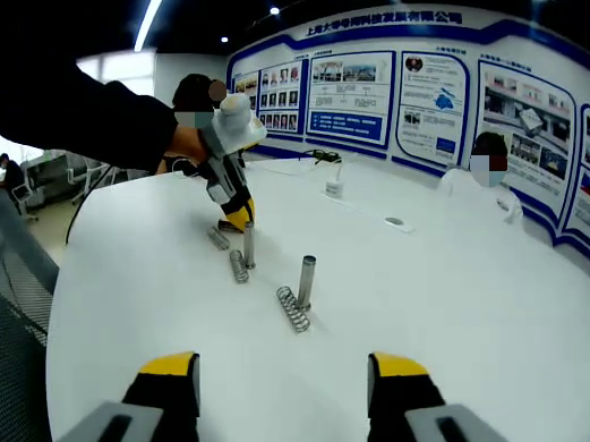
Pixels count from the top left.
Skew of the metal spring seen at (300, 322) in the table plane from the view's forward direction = 23 deg
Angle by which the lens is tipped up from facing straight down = 67 deg
